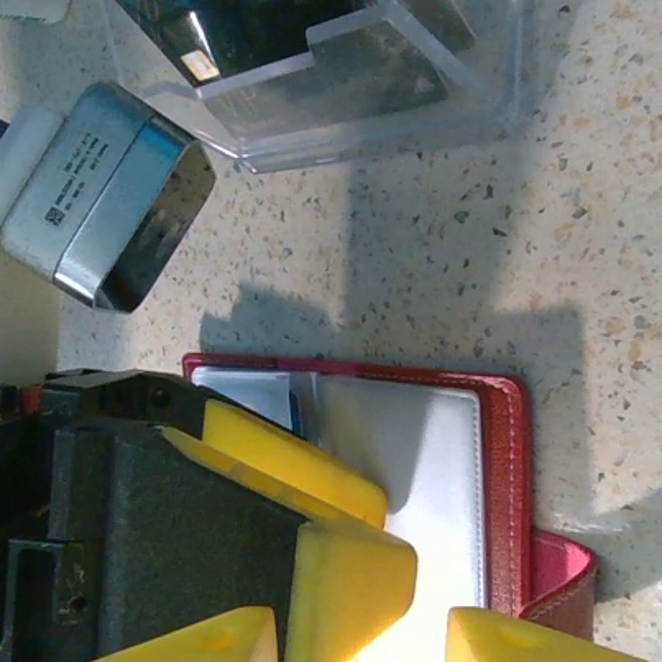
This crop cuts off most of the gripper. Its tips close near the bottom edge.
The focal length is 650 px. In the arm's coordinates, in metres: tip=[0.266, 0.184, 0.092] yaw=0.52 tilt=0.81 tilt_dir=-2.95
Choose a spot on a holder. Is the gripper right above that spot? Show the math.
Holder: at (510, 477)
Spot straight below the gripper: (610, 487)
Error right in the image ≈ -0.023 m
Error up in the image ≈ -0.003 m
Image right, in the arm's axes = (cos(yaw), sin(yaw)) = (cos(0.52), sin(0.52)) = (0.868, 0.497)
Image up, in the arm's axes = (-sin(yaw), cos(yaw)) = (-0.497, 0.868)
Move = error right × image right + error up × image up = -0.023 × (0.868, 0.497) + (-0.003) × (-0.497, 0.868) = (-0.018, -0.014) m
New position = tip + move = (0.266, 0.184) + (-0.018, -0.014) = (0.248, 0.170) m
Distance to move = √((-0.018)² + (-0.014)²) = 0.023 m
Lined up (within 0.02 m)? 0.023 ≥ 0.02, so no
